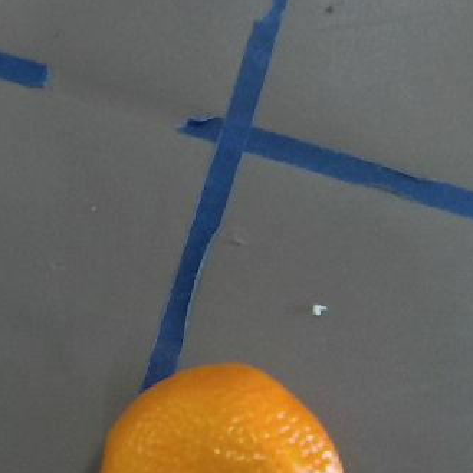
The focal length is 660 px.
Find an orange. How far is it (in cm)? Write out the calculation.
Position in the image: (219, 432)
Edge pixels: (109, 432), (325, 432)
Apparent size = 325 − 109 = 216 px
Actual size ≈ 6.3 cm
Distance from the camera = focal length × actual size ÷ apparent size = 660 × 6.3 ÷ 216 = 19.2 cm
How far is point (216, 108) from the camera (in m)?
0.243
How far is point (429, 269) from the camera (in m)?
0.232
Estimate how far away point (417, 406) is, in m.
0.224
